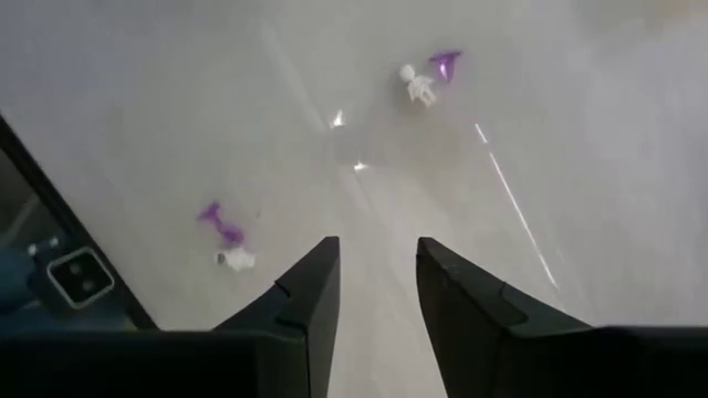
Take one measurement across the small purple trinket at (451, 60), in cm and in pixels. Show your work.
Actual size ≈ 2.1 cm
Endpoints: (438, 71), (462, 53)
Size in pixels = √((462 − 438)² + (71 − 53)²) = 30 px
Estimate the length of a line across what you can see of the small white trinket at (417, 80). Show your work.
Actual size ≈ 3.3 cm
Endpoints: (410, 64), (428, 105)
Size in pixels = √((428 − 410)² + (105 − 64)²) = 45 px
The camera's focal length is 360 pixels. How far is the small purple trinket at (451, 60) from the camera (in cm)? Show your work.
Distance from the camera = focal length × actual size ÷ size in pixels = 360 × 2.1 ÷ 30 = 25.2 cm
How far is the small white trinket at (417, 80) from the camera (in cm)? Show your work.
Distance from the camera = focal length × actual size ÷ size in pixels = 360 × 3.3 ÷ 45 = 26.4 cm
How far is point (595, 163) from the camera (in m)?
0.272
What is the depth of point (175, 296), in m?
0.337
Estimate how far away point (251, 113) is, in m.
0.291
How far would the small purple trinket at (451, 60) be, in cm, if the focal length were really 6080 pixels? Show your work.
Distance from the camera = focal length × actual size ÷ size in pixels = 6080 × 2.1 ÷ 30 = 425.6 cm
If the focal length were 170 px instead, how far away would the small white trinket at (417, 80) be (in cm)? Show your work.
Distance from the camera = focal length × actual size ÷ size in pixels = 170 × 3.3 ÷ 45 = 12.5 cm
